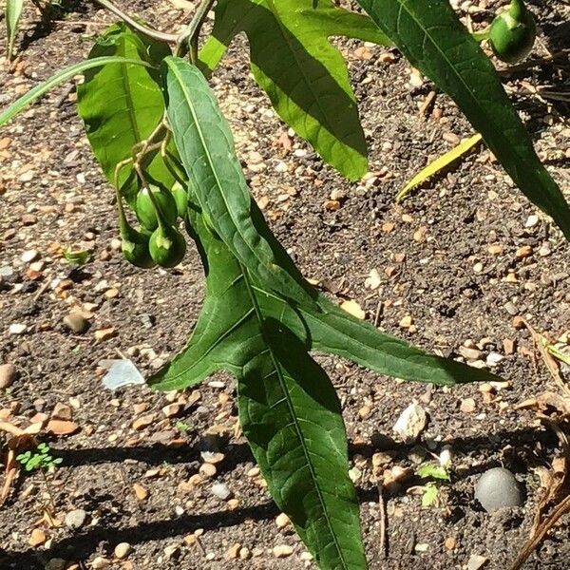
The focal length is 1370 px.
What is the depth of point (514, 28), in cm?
57.1
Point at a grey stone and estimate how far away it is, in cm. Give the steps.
Pixel: (498, 489)
Edge pixels: (475, 486), (521, 494)
Size in the image = sqrt((521 - 475)^2 + (494 - 486)^2) = 47 px
Physical size: about 2.6 cm
Distance from the camera = focal length * physical size / size in the image = 1370 * 2.6 / 47 = 75.8 cm
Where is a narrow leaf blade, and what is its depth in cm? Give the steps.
Pixel: (218, 173)
Edge pixels: (167, 59), (283, 294)
Size in the image = sqrt((283 - 167)^2 + (294 - 59)^2) = 262 px
Physical size: about 9.6 cm
Distance from the camera = focal length * physical size / size in the image = 1370 * 9.6 / 262 = 50.2 cm
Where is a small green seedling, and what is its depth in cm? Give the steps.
Pixel: (39, 459)
Edge pixels: (17, 459), (62, 459)
Size in the image = 62 - 17 = 45 px
Physical size: about 2.7 cm
Distance from the camera = focal length * physical size / size in the image = 1370 * 2.7 / 45 = 82.2 cm
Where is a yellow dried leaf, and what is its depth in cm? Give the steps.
Pixel: (439, 164)
Edge pixels: (396, 196), (480, 135)
Size in the image = sqrt((480 - 396)^2 + (196 - 135)^2) = 104 px
Physical size: about 6.8 cm
Distance from the camera = focal length * physical size / size in the image = 1370 * 6.8 / 104 = 89.6 cm
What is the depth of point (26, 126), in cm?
98.7
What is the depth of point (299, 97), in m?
0.652
